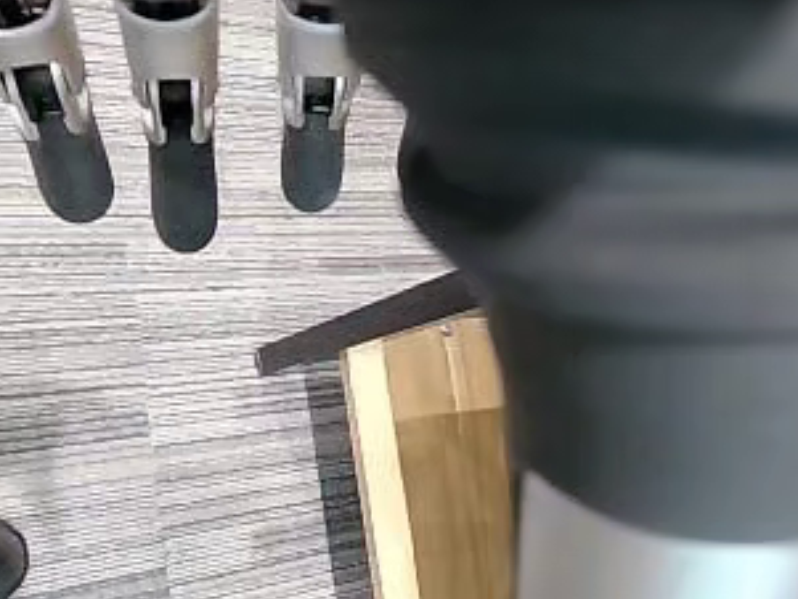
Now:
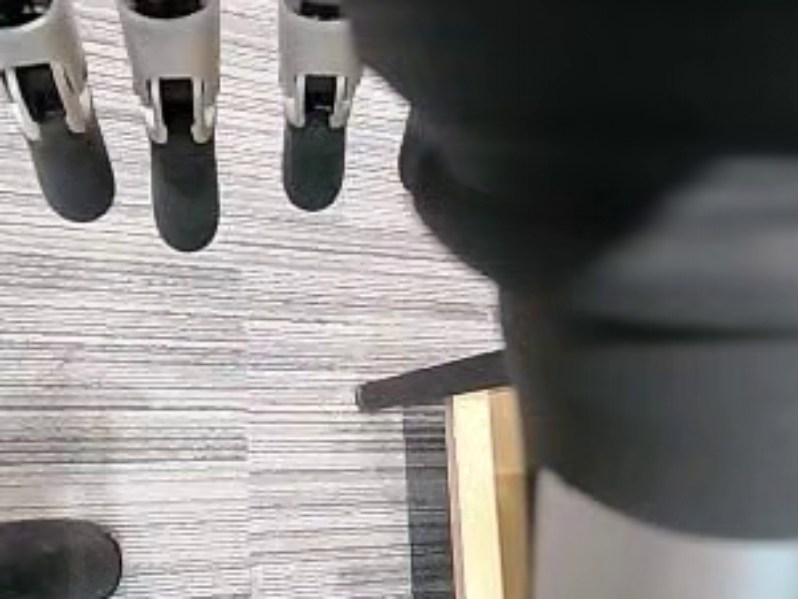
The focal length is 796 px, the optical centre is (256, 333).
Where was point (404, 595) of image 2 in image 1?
[319, 549]
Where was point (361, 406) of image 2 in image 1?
[261, 369]
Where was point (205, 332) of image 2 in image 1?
[94, 310]
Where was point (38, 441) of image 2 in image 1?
out of view
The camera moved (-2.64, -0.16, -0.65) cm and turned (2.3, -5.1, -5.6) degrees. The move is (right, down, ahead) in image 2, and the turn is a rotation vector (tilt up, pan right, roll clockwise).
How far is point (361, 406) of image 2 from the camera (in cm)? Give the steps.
Match in image 1: (261, 369)
Lens distortion: small
Without the rotation = (261, 369) rotated by (-2.3, 5.1, 5.6) degrees = (327, 405)
Shift in x = 327 - 361 = -34 px
Pixels from centre = 327 - 256 = 71 px
Depth = (focal length × move right - pixels from centre × move ahead) / shift = (796 × (-2.64) - 71 × (-0.65)) / (-34) = (-2101.44 - (-46.15)) / (-34) = -2055.29 / (-34) = 60.4 cm
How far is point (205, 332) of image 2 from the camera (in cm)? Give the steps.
Match in image 1: (94, 310)
Lens distortion: small
Without the rotation = (94, 310) rotated by (-2.3, 5.1, 5.6) degrees = (168, 330)
Shift in x = 168 - 205 = -37 px
Pixels from centre = 168 - 256 = -88 px
Depth = (focal length × move right - pixels from centre × move ahead) / shift = (796 × (-2.64) - (-88) × (-0.65)) / (-37) = (-2101.44 - 57.2) / (-37) = -2158.64 / (-37) = 58.3 cm
